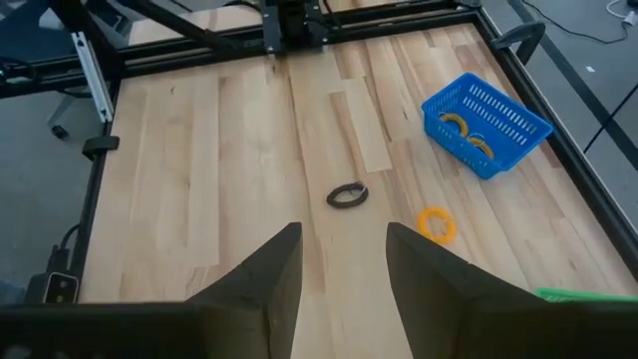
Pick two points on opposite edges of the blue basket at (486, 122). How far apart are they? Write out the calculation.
Actual size ≈ 12.1 cm
Edges: (456, 157), (505, 94)
Apparent size = √((505 - 456)² + (157 - 94)²) = 80 px
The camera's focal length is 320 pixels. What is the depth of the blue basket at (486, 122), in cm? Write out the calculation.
Distance = focal length × actual size / apparent size = 320 × 12.1 / 80 = 48.4 cm
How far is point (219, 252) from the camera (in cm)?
45.4
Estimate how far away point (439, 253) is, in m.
0.081
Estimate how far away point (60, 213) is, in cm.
146.7
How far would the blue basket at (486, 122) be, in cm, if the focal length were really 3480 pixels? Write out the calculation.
Distance = focal length × actual size / apparent size = 3480 × 12.1 / 80 = 526.4 cm
